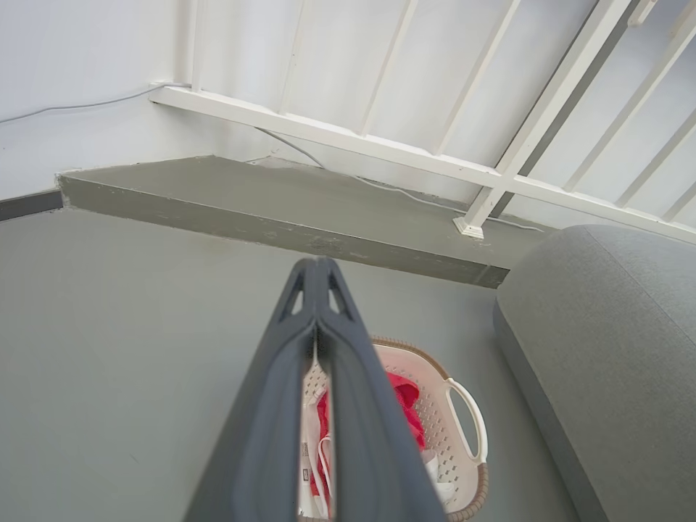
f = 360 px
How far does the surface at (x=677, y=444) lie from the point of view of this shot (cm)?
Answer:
44.4 cm
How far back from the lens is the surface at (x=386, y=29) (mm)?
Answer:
917 mm
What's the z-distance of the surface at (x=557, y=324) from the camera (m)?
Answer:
0.632 m
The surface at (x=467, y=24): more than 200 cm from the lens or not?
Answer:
no
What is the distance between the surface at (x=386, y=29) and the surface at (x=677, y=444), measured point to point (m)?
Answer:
0.990 m
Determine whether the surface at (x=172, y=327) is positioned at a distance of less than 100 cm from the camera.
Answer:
yes
